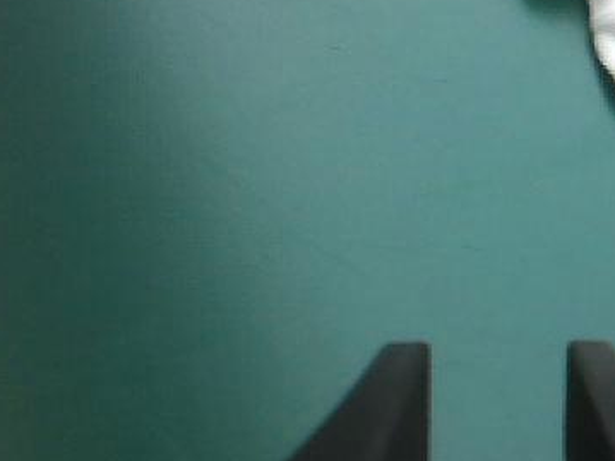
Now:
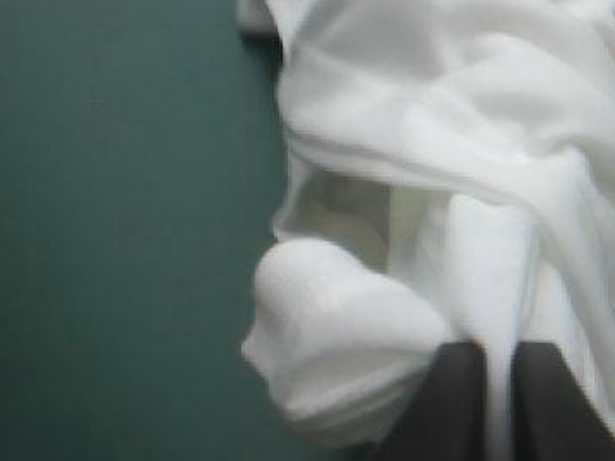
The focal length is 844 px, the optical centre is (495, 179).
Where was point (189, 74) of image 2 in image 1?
out of view
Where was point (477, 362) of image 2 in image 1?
on the gripper
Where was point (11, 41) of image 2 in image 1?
out of view
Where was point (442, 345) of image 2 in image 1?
moved
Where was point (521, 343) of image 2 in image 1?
moved
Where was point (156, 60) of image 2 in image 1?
out of view
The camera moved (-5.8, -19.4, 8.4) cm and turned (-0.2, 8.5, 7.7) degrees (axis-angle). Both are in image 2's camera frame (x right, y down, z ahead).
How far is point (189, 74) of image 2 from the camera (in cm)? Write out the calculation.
Match in image 1: out of view, so can't triangulate
Depth by eye ≈ 35.5 cm
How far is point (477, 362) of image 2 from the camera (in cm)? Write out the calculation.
Match in image 1: it moves with the camera, so can't triangulate
Depth by eye ≈ 10.7 cm
